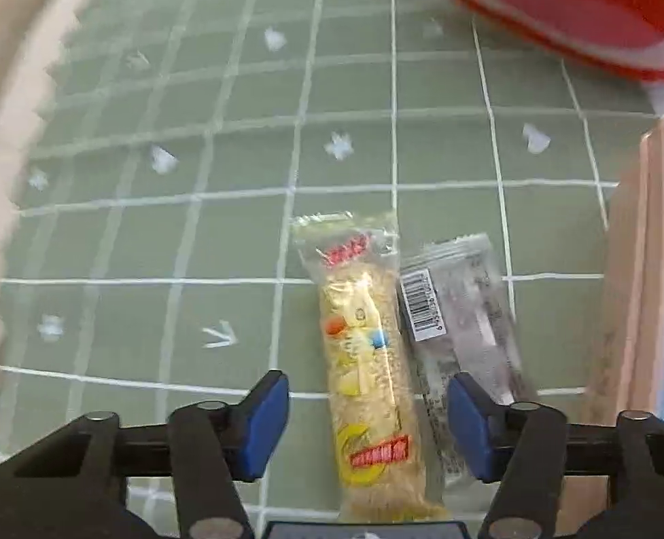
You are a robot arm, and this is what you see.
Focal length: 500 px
Input: When you look at this picture and think about how far things are from the camera, which would you say is nearer, pixel [583, 221] or pixel [325, 512]? Tell me briefly.
Output: Going with pixel [325, 512].
Input: When you look at this picture and think about how far things are from the camera, which would you say is nearer, pixel [284, 117] or pixel [66, 62]? Tell me briefly.
Output: Going with pixel [284, 117].
Input: When you look at this picture and think about how far things are from the camera, which would you say is nearer, pixel [45, 343] or pixel [117, 70]? Tell me briefly.
Output: Going with pixel [45, 343].
Input: How much distance lies between pixel [284, 117] and pixel [45, 343], point to point? Tell me briefly.
Output: About 175 millimeters, straight-line.
Input: please estimate depth for pixel [204, 69]
Tell me briefly.
Output: Roughly 297 millimeters from the viewpoint.
Input: how far pixel [117, 70] from pixel [583, 221]
Tell me briefly.
Output: Just about 311 millimeters.
